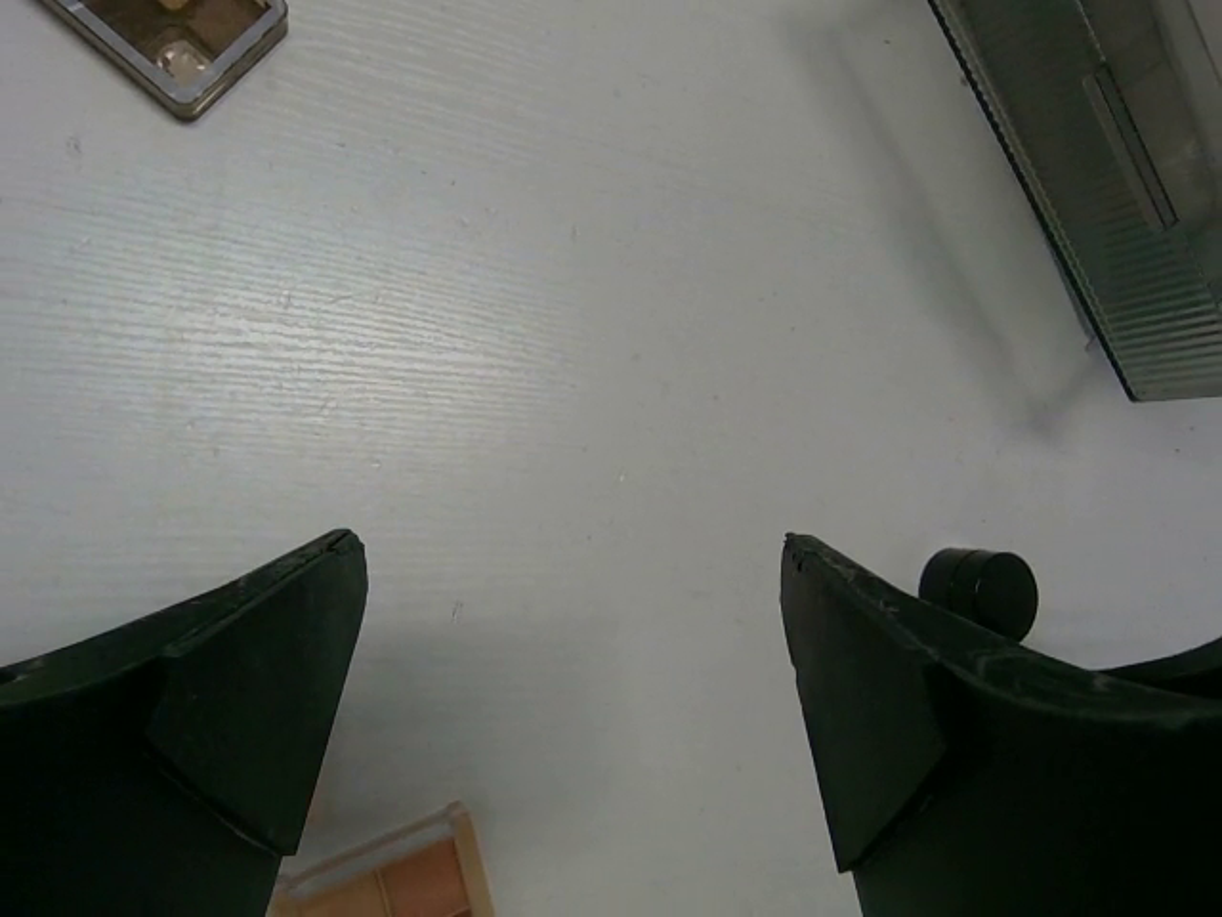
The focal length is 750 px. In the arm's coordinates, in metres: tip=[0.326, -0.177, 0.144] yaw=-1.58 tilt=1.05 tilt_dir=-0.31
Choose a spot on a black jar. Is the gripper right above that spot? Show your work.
Black jar: pixel (976, 583)
Going straight down, the gripper lands at: (416, 541)
Offset right in the picture ≈ 0.249 m
Offset up in the picture ≈ -0.020 m
Picture right, in the arm's axes = (cos(yaw), sin(yaw)) = (cos(-1.58), sin(-1.58)) = (-0.009, -1.000)
Picture up, in the arm's axes = (-sin(yaw), cos(yaw)) = (1.000, -0.009)
Move = offset right × picture right + offset up × picture up = 0.249 × (-0.009, -1.000) + (-0.020) × (1.000, -0.009) = (-0.022, -0.249) m
New position = tip + move = (0.326, -0.177) + (-0.022, -0.249) = (0.304, -0.426) m
Distance to move = √((-0.022)² + (-0.249)²) = 0.250 m
Lined up (within 0.02 m)? 0.250 ≥ 0.02, so no
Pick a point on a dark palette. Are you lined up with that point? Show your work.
Dark palette: pixel (176, 42)
Going straight down, the gripper lands at: (416, 541)
Offset right in the picture ≈ -0.082 m
Offset up in the picture ≈ 0.156 m
Picture right, in the arm's axes = (cos(yaw), sin(yaw)) = (cos(-1.58), sin(-1.58)) = (-0.009, -1.000)
Picture up, in the arm's axes = (-sin(yaw), cos(yaw)) = (1.000, -0.009)
Move = offset right × picture right + offset up × picture up = -0.082 × (-0.009, -1.000) + 0.156 × (1.000, -0.009) = (0.157, 0.081) m
New position = tip + move = (0.326, -0.177) + (0.157, 0.081) = (0.483, -0.096) m
Distance to move = √(0.157² + 0.081²) = 0.177 m
Lined up (within 0.02 m)? 0.177 ≥ 0.02, so no
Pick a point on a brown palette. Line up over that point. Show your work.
Brown palette: pixel (392, 874)
Going straight down, the gripper lands at: (416, 541)
Offset right in the picture ≈ -0.006 m
Offset up in the picture ≈ -0.114 m
Picture right, in the arm's axes = (cos(yaw), sin(yaw)) = (cos(-1.58), sin(-1.58)) = (-0.009, -1.000)
Picture up, in the arm's axes = (-sin(yaw), cos(yaw)) = (1.000, -0.009)
Move = offset right × picture right + offset up × picture up = -0.006 × (-0.009, -1.000) + (-0.114) × (1.000, -0.009) = (-0.114, 0.007) m
New position = tip + move = (0.326, -0.177) + (-0.114, 0.007) = (0.212, -0.170) m
Distance to move = √((-0.114)² + 0.007²) = 0.114 m
Lined up before moving (within 0.02 m)? 0.114 ≥ 0.02, so no
